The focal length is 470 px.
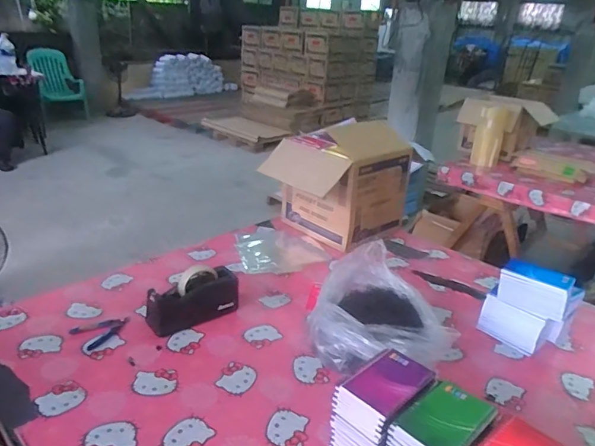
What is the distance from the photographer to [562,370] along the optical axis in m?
1.02

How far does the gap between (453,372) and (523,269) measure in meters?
0.29

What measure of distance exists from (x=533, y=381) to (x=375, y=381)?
473 millimetres

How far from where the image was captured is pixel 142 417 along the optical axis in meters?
0.84

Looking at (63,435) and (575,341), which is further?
(575,341)

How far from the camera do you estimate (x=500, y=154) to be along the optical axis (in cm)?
266.6

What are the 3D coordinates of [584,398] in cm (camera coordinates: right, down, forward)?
(57.4, 35.1, 94.5)

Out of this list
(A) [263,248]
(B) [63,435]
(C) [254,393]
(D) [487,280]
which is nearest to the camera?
(B) [63,435]

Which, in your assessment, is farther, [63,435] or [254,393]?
[254,393]

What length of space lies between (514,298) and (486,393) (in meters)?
0.23

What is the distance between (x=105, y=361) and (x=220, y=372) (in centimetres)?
24.4

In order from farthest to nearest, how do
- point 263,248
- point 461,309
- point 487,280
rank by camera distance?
point 263,248
point 487,280
point 461,309

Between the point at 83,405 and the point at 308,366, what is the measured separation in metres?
0.43

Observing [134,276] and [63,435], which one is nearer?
[63,435]

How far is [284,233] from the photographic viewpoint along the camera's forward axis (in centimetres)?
173.7

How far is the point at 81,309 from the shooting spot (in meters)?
1.13

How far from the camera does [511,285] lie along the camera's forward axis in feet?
3.44

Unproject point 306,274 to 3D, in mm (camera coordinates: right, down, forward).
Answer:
(28, 151, 1377)

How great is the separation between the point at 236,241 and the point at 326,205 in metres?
0.32

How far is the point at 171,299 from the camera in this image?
3.559 ft

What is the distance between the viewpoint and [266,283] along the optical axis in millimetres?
1311

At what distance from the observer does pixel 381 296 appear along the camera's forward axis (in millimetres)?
1043

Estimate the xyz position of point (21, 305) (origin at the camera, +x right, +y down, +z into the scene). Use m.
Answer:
(-0.658, 0.195, 1.123)
